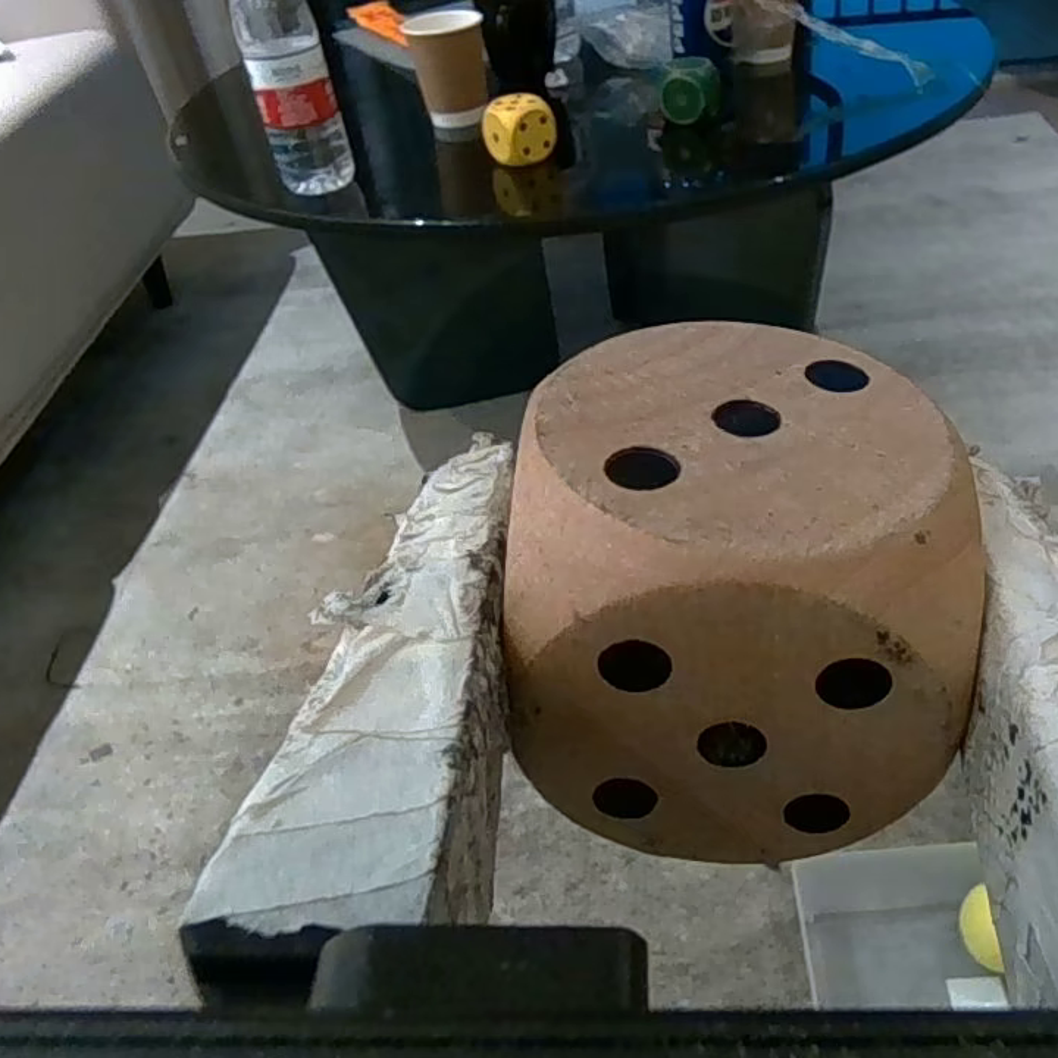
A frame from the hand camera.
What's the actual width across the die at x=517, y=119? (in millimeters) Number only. 66
